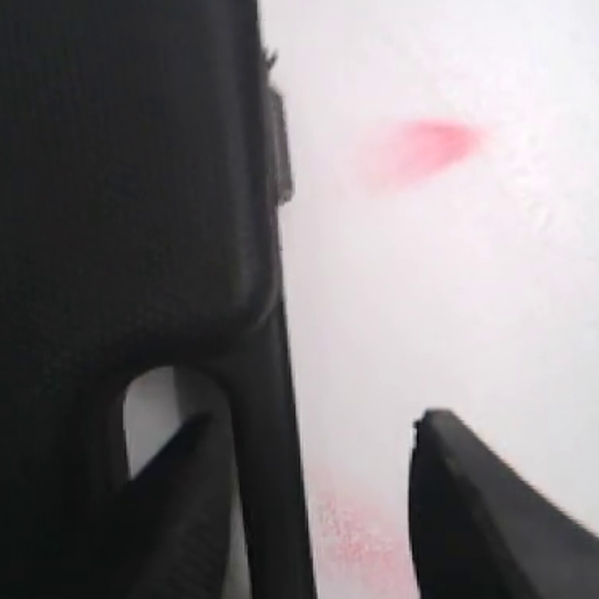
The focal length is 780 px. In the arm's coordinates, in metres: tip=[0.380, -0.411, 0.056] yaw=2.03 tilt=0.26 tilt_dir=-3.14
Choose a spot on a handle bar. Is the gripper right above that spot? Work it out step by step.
Handle bar: at (283, 519)
Where the gripper would land: (301, 428)
Offset right in the picture ≈ -0.003 m
Offset up in the picture ≈ -0.017 m
Picture right, in the arm's axes = (cos(yaw), sin(yaw)) = (cos(2.03), sin(2.03)) = (-0.443, 0.896)
Picture up, in the arm's axes = (-sin(yaw), cos(yaw)) = (-0.896, -0.443)
Move = offset right * picture right + offset up * picture up = -0.003 * (-0.443, 0.896) + (-0.017) * (-0.896, -0.443) = (0.017, 0.005) m
Goal = tip + move = (0.380, -0.411) + (0.017, 0.005) = (0.397, -0.406) m
Length of the move = sqrt(0.017^2 + 0.005^2) = 0.018 m
Lined up (within 0.02 m)? 0.018 < 0.02, so yes
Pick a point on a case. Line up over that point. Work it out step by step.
Case: at (15, 230)
Where the gripper would land: (301, 428)
Offset right in the picture ≈ -0.049 m
Offset up in the picture ≈ 0.040 m
Picture right, in the arm's axes = (cos(yaw), sin(yaw)) = (cos(2.03), sin(2.03)) = (-0.443, 0.896)
Picture up, in the arm's axes = (-sin(yaw), cos(yaw)) = (-0.896, -0.443)
Move = offset right * picture right + offset up * picture up = -0.049 * (-0.443, 0.896) + 0.040 * (-0.896, -0.443) = (-0.014, -0.062) m
Goal = tip + move = (0.380, -0.411) + (-0.014, -0.062) = (0.366, -0.473) m
Length of the move = sqrt((-0.014)^2 + (-0.062)^2) = 0.064 m
Already lined up (within 0.02 m)? 0.064 >= 0.02, so no
